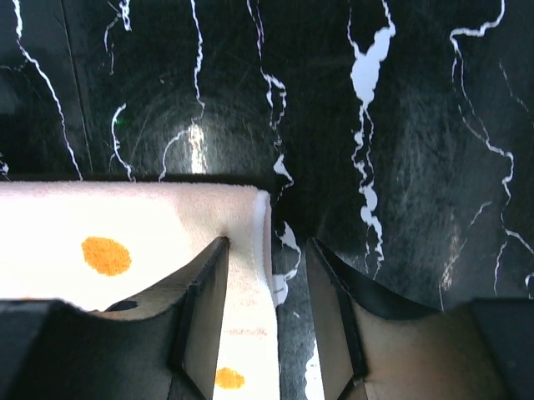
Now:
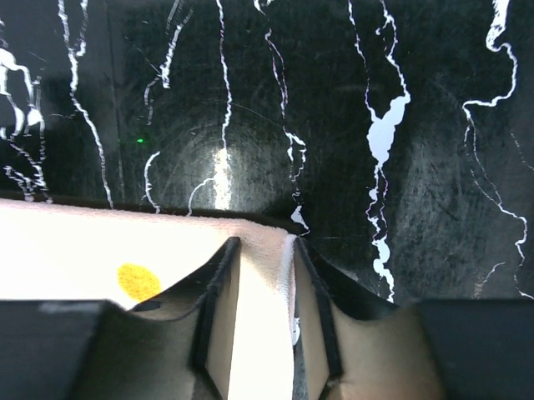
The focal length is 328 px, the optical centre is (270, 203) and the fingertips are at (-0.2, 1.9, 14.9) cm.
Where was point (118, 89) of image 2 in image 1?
[72, 33]
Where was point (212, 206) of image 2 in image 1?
[188, 161]
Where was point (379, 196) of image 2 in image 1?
[365, 140]
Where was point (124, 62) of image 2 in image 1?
[76, 1]
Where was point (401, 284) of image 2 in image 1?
[390, 232]
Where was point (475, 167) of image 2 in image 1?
[462, 103]
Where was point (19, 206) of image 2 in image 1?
out of view
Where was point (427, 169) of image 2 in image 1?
[414, 108]
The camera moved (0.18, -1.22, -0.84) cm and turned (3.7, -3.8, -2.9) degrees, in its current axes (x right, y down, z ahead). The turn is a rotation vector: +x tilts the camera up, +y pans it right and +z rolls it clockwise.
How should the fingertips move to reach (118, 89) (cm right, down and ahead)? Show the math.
Same point in image 1: (72, 33)
Lens distortion: small
Corrected for the turn = (72, 33) rotated by (-3.7, 3.8, 2.9) degrees = (114, 56)
Disparity in y = 56 − 89 = -33 px
Pixels from centre = 56 − 203 = -147 px
Depth = (focal length × move down − pixels from centre × move ahead) ÷ disparity = (328 × (-1.22) − (-147) × (-0.84)) ÷ (-33) = (-400.16 − 123.48) ÷ (-33) = -523.64 ÷ (-33) = 15.9 cm
Right of the camera = (x − centre x) × depth ÷ focal length = (118 − 270) × 15.9 ÷ 328 = -7.4 cm
Down from the camera = (y − centre y) × depth ÷ focal length = (89 − 203) × 15.9 ÷ 328 = -5.5 cm
Offset = (right, down, depth) − fingertips = (-7.4, -5.5, 15.9) − (-0.2, 1.9, 14.9) = (-7.2, -7.4, 1.0) cm
Between the fingers? no
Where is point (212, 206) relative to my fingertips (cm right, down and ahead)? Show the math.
Same point in image 1: (188, 161)
Lens distortion: small
Corrected for the turn = (188, 161) rotated by (-3.7, 3.8, 2.9) degrees = (213, 179)
Disparity in y = 179 − 206 = -27 px
Pixels from centre = 179 − 203 = -24 px
Depth = (focal length × move down − pixels from centre × move ahead) ÷ disparity = (328 × (-1.22) − (-24) × (-0.84)) ÷ (-27) = (-400.16 − 20.16) ÷ (-27) = -420.32 ÷ (-27) = 15.6 cm
Right of the camera = (x − centre x) × depth ÷ focal length = (212 − 270) × 15.6 ÷ 328 = -2.8 cm
Down from the camera = (y − centre y) × depth ÷ focal length = (206 − 203) × 15.6 ÷ 328 = 0.1 cm
Offset = (right, down, depth) − fingertips = (-2.8, 0.1, 15.6) − (-0.2, 1.9, 14.9) = (-2.6, -1.8, 0.7) cm
Between the fingers? no
